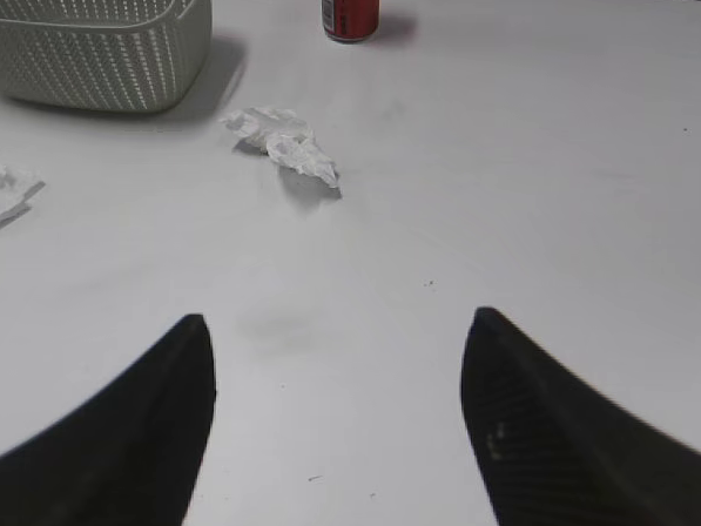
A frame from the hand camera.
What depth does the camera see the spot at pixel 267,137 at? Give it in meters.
0.457 meters
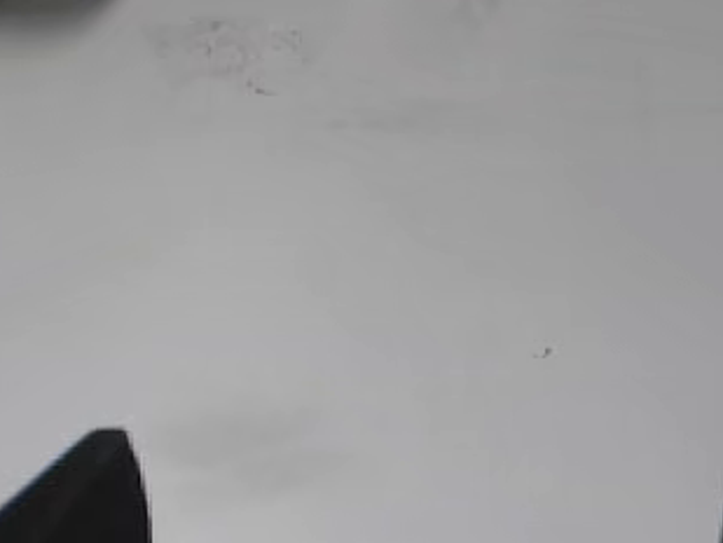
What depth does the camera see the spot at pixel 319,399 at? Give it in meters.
0.367 meters
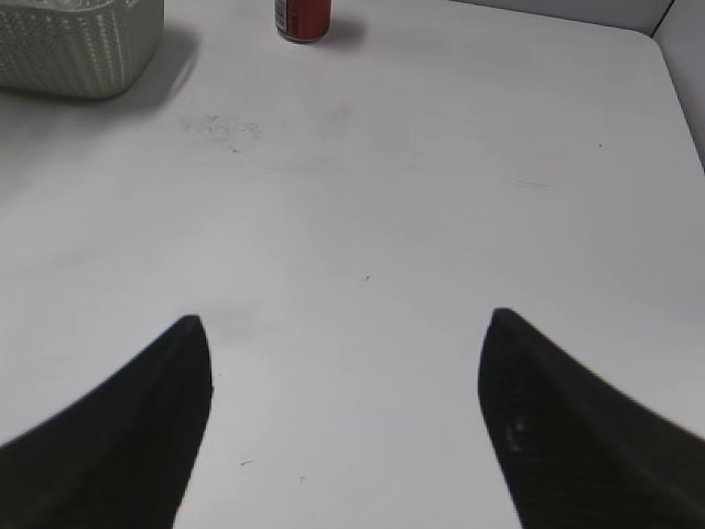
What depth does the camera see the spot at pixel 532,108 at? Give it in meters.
0.503 meters
